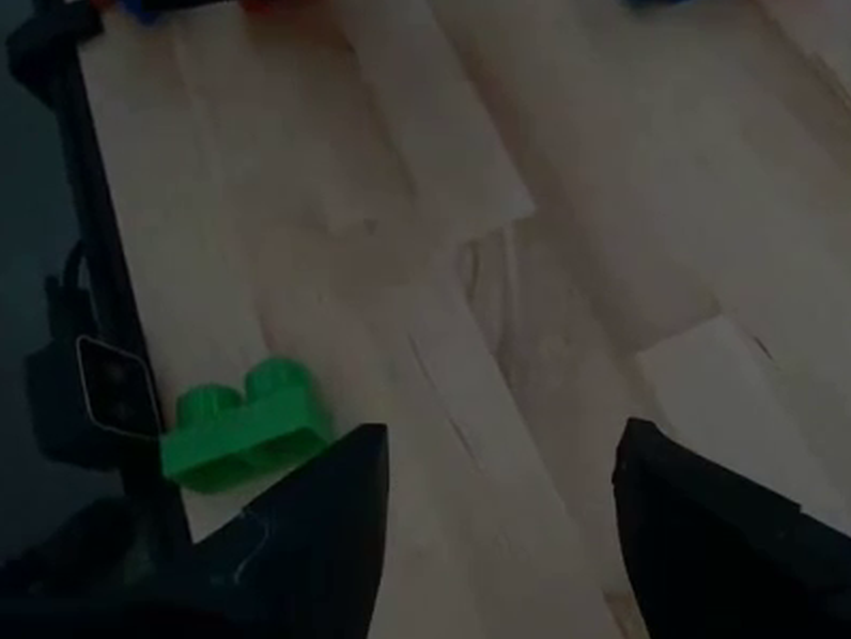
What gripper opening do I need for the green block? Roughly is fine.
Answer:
42 mm.
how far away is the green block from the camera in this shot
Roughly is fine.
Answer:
274 mm.
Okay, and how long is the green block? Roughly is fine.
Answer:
67 mm.
